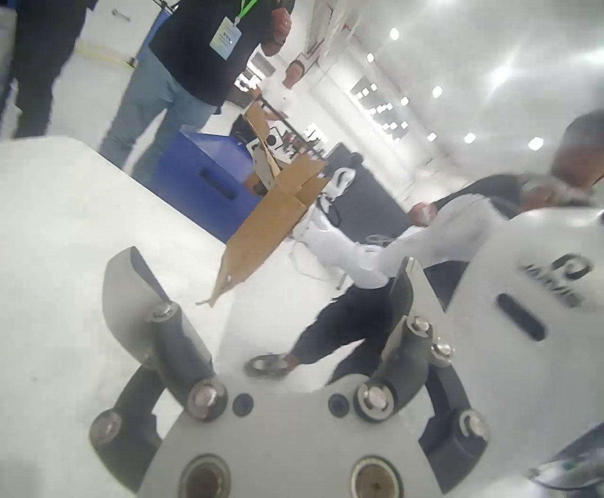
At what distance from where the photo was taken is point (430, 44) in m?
4.29

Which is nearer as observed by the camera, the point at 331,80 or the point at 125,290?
the point at 125,290

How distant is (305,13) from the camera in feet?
17.04

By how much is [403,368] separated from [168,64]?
1321 millimetres

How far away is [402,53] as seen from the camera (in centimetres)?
499.4

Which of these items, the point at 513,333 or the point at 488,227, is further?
the point at 488,227

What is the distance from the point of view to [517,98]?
12.126ft

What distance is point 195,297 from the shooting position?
498mm

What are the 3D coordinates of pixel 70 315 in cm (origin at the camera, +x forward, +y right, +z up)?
(30.9, -32.6, -9.7)

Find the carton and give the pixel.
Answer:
(268, 222)

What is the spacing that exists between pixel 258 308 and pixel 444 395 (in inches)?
68.35

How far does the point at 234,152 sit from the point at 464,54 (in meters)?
5.59

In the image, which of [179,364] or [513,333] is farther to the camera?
[513,333]

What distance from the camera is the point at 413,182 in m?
6.82

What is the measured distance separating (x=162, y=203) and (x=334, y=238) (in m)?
0.51

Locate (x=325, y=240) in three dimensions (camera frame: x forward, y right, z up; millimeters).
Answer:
(523, 75, 20)

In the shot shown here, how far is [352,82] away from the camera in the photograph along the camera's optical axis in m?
6.12

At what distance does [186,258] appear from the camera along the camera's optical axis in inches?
22.10
